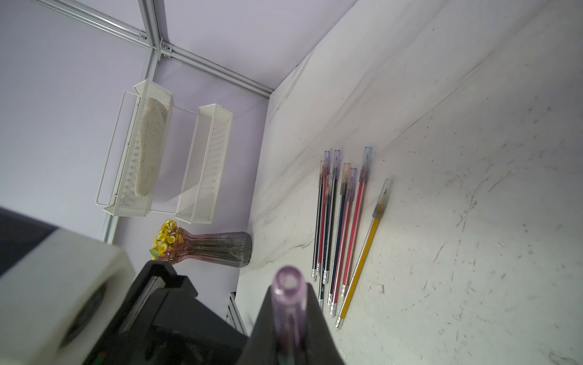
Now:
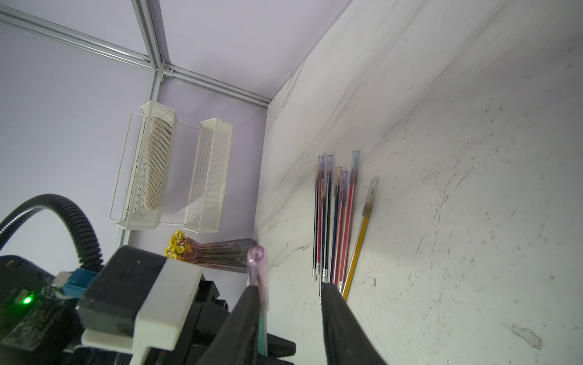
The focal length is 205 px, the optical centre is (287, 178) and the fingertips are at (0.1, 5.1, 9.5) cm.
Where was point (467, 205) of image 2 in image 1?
[499, 214]
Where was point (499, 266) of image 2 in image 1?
[537, 285]
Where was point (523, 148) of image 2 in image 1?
[574, 154]
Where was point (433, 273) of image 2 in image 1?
[453, 285]
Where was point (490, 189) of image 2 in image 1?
[530, 198]
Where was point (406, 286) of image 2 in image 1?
[420, 296]
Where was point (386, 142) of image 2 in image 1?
[404, 139]
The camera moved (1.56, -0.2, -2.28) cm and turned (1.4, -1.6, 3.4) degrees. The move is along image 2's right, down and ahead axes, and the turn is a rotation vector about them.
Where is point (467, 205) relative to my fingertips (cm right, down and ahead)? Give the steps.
In image 1: (499, 214)
Lens distortion: small
Corrected for the turn = (499, 214) rotated by (-1.4, 1.6, -3.4) degrees = (514, 207)
Disparity in x = 514 - 467 = 47 px
Pixels from centre = 514 - 287 = 227 px
Depth = (focal length * move right - pixels from centre * move ahead) / disparity = (205 * 1.56 - 227 * (-2.28)) / 47 = (319.8 - (-517.56)) / 47 = 837.36 / 47 = 17.8 cm
Right of the camera = (x - centre x) * depth / focal length = (467 - 287) * 17.8 / 205 = 15.6 cm
Down from the camera = (y - centre y) * depth / focal length = (205 - 178) * 17.8 / 205 = 2.3 cm
Offset = (right, down, depth) - fingertips = (15.6, 2.3, 17.8) - (0.1, 5.1, 9.5) = (15.5, -2.8, 8.3) cm
Between the fingers? no
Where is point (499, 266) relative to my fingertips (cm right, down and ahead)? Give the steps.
In image 1: (537, 285)
Lens distortion: small
Corrected for the turn = (537, 285) rotated by (-1.4, 1.6, -3.4) degrees = (562, 279)
Disparity in x = 562 - 499 = 63 px
Pixels from centre = 562 - 287 = 275 px
Depth = (focal length * move right - pixels from centre * move ahead) / disparity = (205 * 1.56 - 275 * (-2.28)) / 63 = (319.8 - (-627)) / 63 = 946.8 / 63 = 15.0 cm
Right of the camera ≈ 15.6 cm
Down from the camera ≈ 6.1 cm
Offset = (right, down, depth) - fingertips = (15.6, 6.1, 15.0) - (0.1, 5.1, 9.5) = (15.5, 1.0, 5.5) cm
Between the fingers? no
